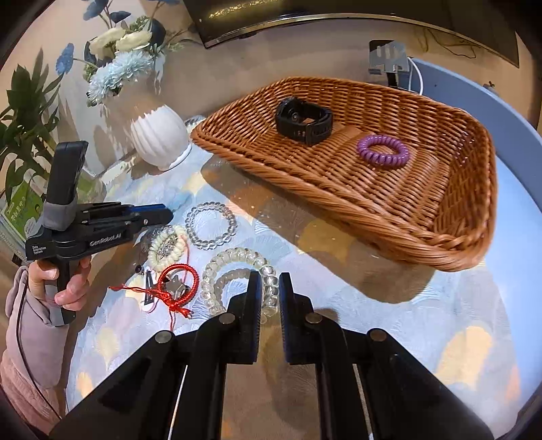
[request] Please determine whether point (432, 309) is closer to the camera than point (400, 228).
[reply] No
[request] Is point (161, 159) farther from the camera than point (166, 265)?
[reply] Yes
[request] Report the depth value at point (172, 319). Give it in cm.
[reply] Around 15.5 centimeters
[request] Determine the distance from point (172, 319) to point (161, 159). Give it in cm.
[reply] Around 26.0 centimeters
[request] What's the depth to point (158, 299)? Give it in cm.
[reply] Around 17.2 centimeters
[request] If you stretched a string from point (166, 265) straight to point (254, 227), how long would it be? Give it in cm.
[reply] Around 10.3 centimeters
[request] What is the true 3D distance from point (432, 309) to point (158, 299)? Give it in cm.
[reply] Around 23.1 centimeters
